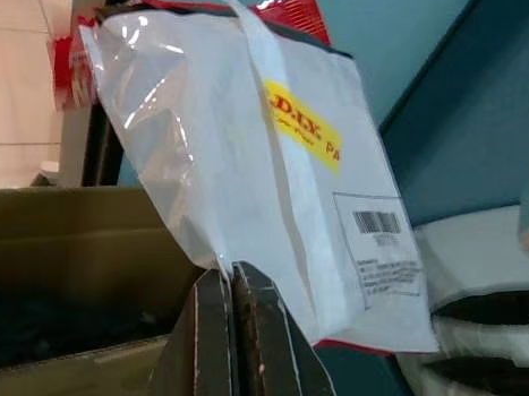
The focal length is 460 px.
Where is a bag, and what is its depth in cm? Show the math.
Position in the image: (241, 120)
Opposite edges: (204, 14), (316, 342)
Span in pixels = √((316 − 204)² + (342 − 14)²) = 347 px
True span ≈ 10.0 cm
Distance from the camera = focal length × true span ÷ span in pixels = 460 × 10.0 ÷ 347 = 13.3 cm
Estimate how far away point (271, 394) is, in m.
0.068
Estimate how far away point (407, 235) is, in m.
0.171
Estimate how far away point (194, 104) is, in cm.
12.1
